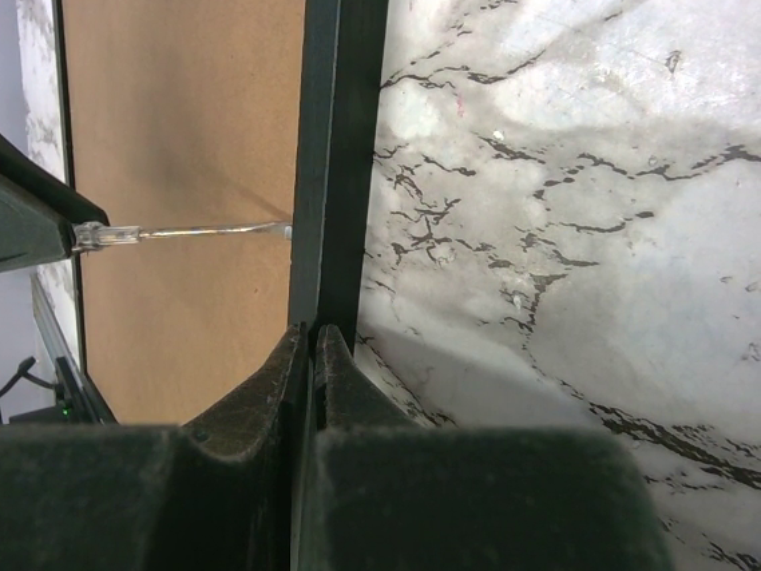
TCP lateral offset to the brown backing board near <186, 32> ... 0.05 meters to the left
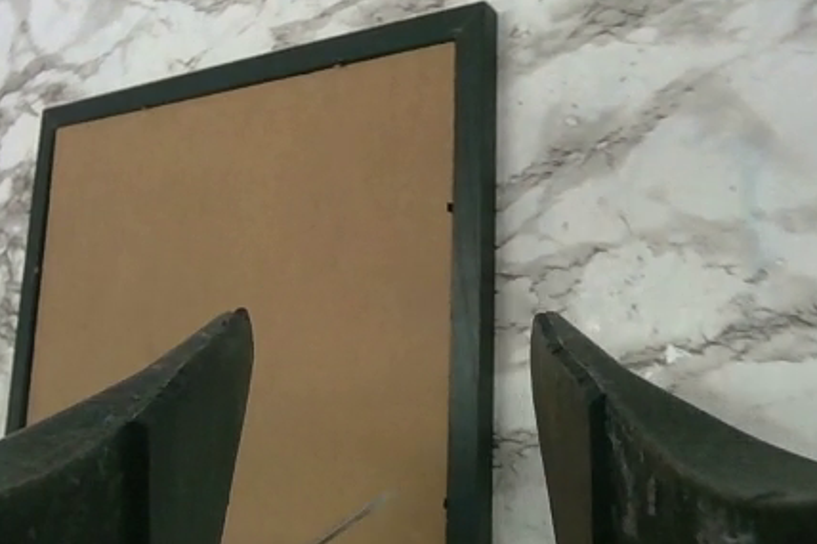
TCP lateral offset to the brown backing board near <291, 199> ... 0.06 meters to the left
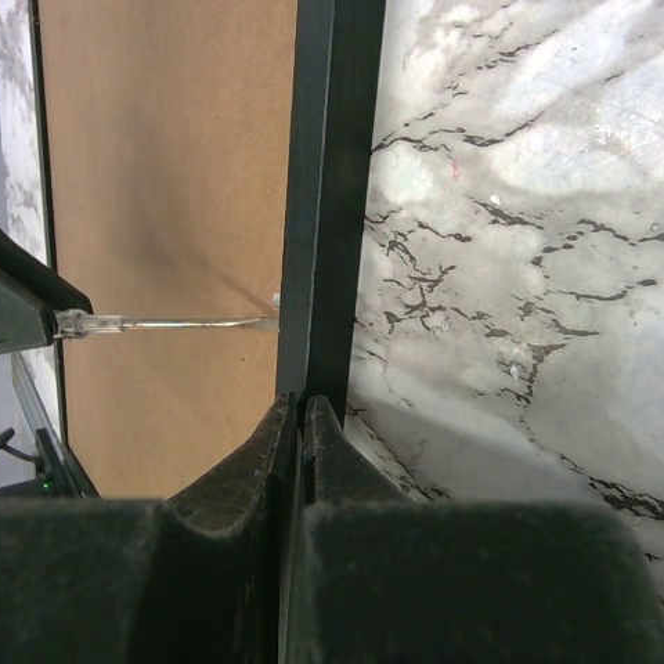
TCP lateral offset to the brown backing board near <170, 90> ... 0.05 meters to the left
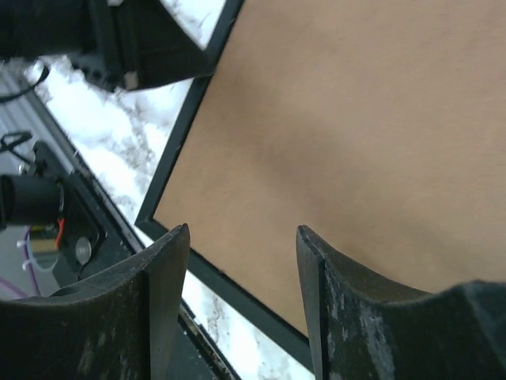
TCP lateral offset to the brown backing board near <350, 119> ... 0.07 meters to the right
